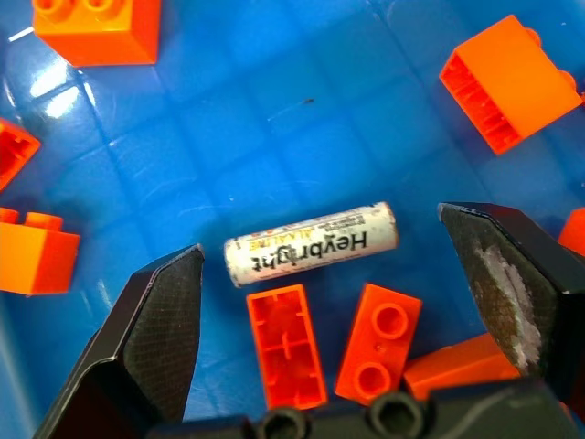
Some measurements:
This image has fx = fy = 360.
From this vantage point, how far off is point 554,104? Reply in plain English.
Seen from the camera, point 554,104 lies at a depth of 3.8 in.
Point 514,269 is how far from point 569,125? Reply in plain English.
Taking depth into account, point 569,125 and point 514,269 are 2.8 in apart.
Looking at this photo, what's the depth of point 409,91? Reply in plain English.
Point 409,91 is at a depth of 4.7 in.
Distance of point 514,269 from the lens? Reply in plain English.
The distance between the camera and point 514,269 comes out to 2.8 in.
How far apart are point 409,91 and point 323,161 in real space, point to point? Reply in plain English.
Taking depth into account, point 409,91 and point 323,161 are 1.5 in apart.
